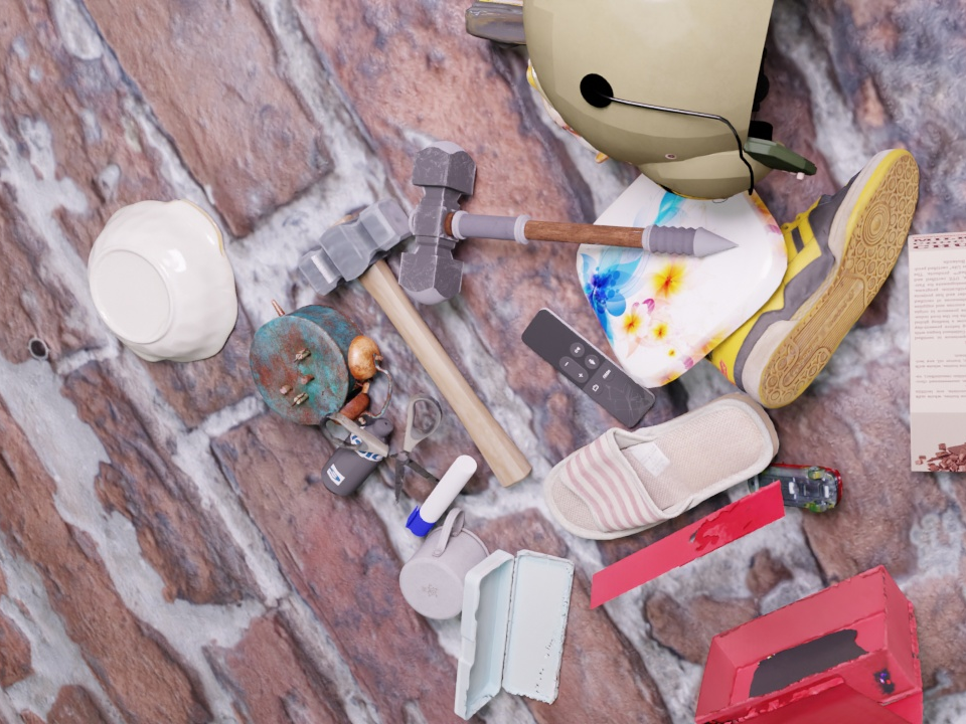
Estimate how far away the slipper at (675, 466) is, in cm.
90.7
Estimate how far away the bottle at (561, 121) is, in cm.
81.0
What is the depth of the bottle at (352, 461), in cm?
102.2
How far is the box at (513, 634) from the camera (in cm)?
102.6
